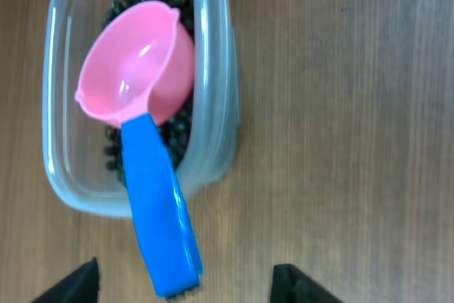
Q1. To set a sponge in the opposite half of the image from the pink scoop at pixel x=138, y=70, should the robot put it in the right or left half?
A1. Right

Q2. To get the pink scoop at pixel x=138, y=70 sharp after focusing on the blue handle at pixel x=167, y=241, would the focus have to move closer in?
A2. No

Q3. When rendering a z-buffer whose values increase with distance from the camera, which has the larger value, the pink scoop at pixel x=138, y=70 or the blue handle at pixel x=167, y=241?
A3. The pink scoop

